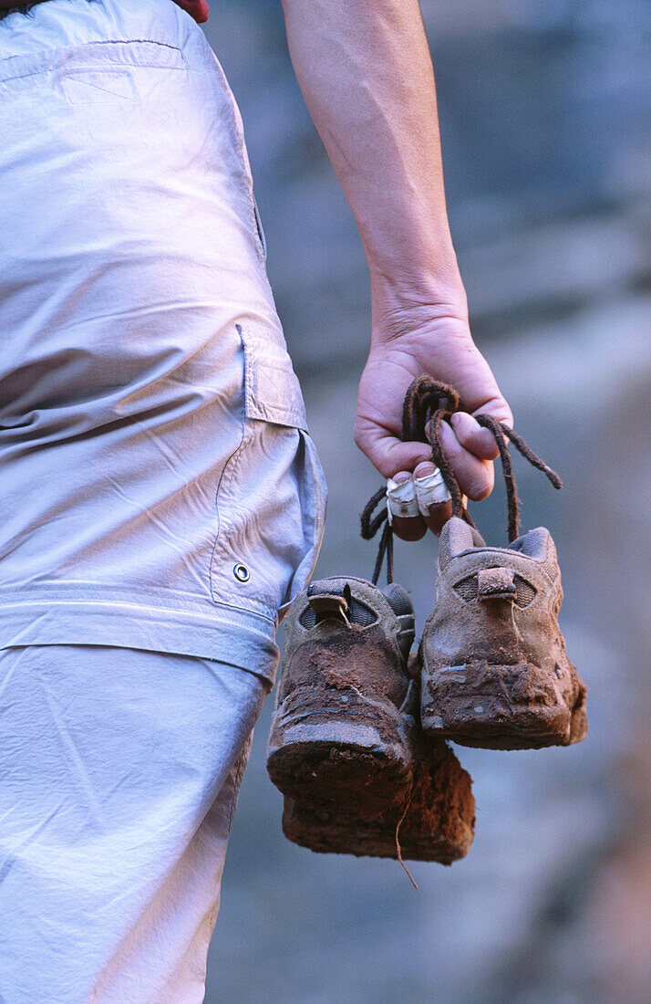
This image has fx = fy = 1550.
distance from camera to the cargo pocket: 1.150 m
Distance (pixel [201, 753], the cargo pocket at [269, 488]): 0.205 m
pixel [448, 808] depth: 1.258 m
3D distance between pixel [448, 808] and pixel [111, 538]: 0.380 m
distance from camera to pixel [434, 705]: 1.127 m
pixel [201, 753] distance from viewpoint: 1.071 m
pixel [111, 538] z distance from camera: 1.075 m
